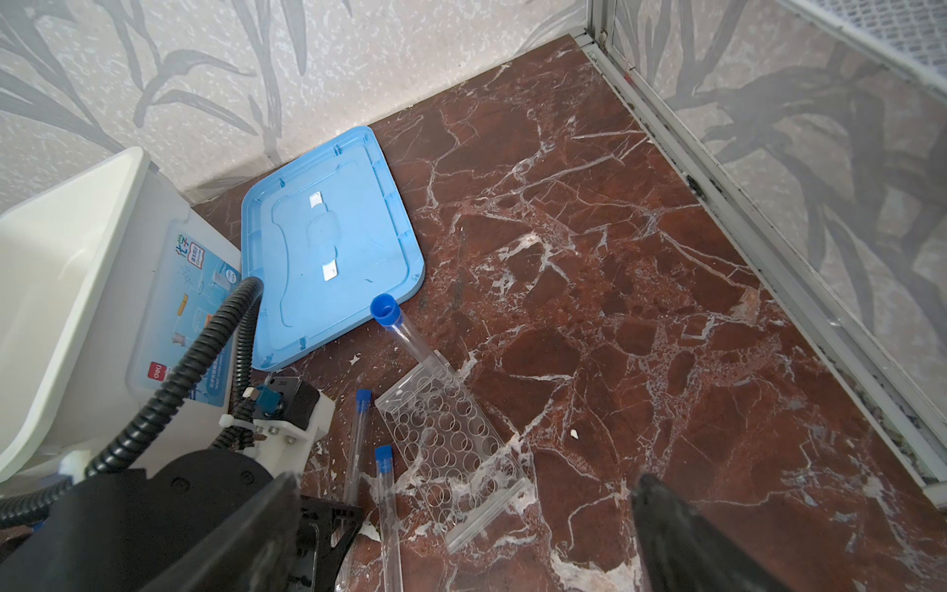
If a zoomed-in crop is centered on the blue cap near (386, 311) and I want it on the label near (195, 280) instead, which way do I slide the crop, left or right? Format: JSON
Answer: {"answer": "left"}
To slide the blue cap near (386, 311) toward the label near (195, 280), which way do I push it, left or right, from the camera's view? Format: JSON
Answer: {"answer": "left"}
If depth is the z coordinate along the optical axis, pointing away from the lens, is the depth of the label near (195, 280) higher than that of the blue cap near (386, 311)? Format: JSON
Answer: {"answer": "yes"}
